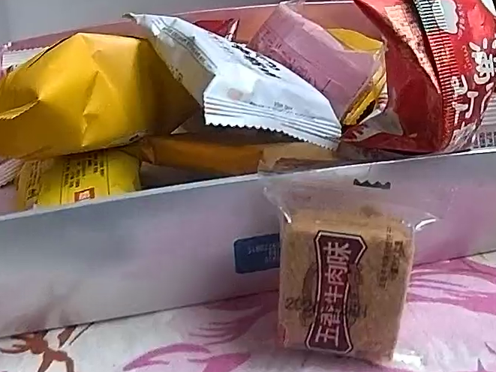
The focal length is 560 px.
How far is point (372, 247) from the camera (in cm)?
14.4
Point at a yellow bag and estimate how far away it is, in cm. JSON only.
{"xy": [94, 91], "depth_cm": 17.4}
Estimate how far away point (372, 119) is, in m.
0.167
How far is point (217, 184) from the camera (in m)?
0.150
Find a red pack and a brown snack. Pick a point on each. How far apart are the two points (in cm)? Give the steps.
Red pack: at (440, 23), depth ~ 13.5 cm
Brown snack: at (344, 264), depth ~ 14.6 cm
Difference across the image ~ 6.8 cm
Depth difference = 14.6 - 13.5 = 1.1 cm
Distance = sqrt(difference across the image**2 + depth difference**2) = sqrt(6.8**2 + 1.1**2) = 6.9 cm
